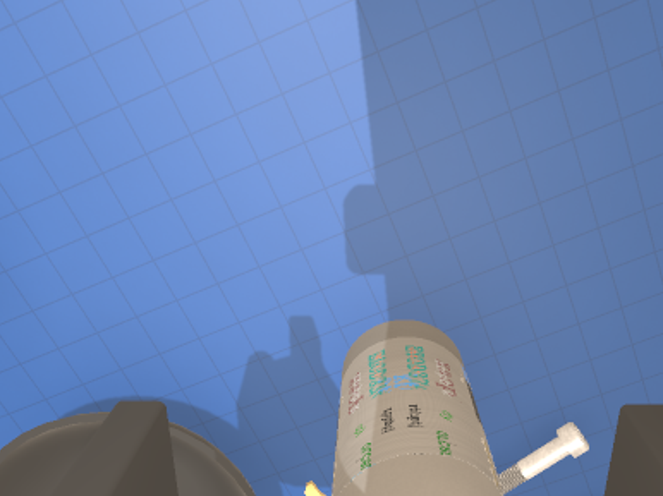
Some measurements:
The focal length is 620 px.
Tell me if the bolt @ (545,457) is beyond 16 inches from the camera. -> No
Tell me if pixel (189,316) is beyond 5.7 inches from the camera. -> Yes
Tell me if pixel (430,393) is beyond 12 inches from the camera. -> No
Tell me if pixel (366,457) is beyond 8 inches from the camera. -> No
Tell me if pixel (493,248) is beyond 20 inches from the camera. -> No
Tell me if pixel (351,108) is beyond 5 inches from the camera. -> Yes
